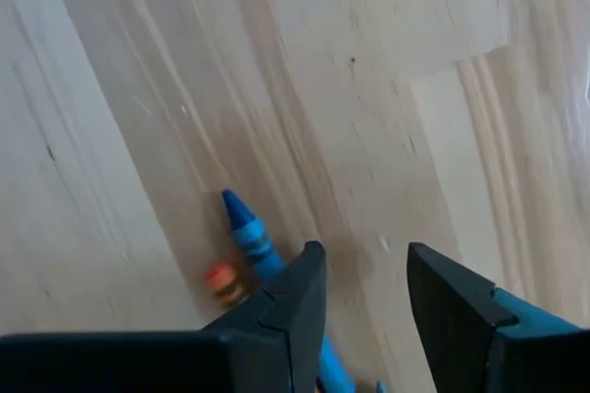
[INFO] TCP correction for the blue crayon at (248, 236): 3.8 centimeters to the left, 0.7 centimeters up
